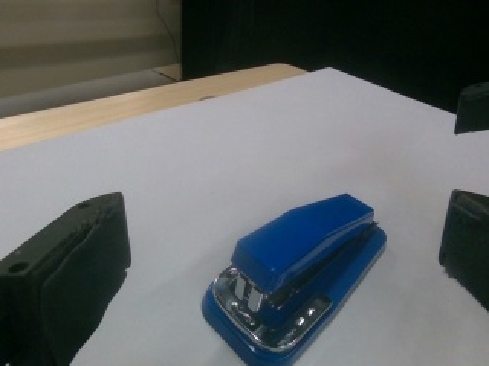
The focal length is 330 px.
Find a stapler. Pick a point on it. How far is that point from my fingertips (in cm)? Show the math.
Where the fingertips would meet: at (279, 205), depth: about 11.4 cm
Stapler: at (303, 260), depth: about 14.9 cm
Forward = object depth - fingertip depth = 14.9 - 11.4 = 3.5 cm
Right of the fingertips: about 1.4 cm
Down from the fingertips: about 2.7 cm
Distance = sqrt(forward^2 + right^2 + down^2) = sqrt(3.5^2 + 1.4^2 + 2.7^2) = 4.6 cm
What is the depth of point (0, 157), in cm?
25.5
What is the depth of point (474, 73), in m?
0.674
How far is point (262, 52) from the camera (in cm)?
110.1
